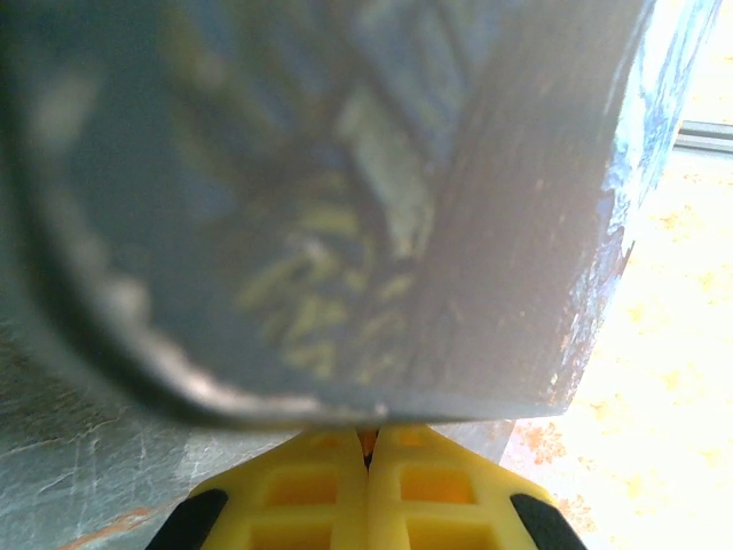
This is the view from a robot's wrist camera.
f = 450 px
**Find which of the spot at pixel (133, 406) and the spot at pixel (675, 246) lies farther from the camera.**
spot at pixel (675, 246)

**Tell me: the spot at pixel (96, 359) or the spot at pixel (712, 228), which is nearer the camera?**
spot at pixel (96, 359)

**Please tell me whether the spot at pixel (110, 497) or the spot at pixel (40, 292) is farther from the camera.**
spot at pixel (110, 497)

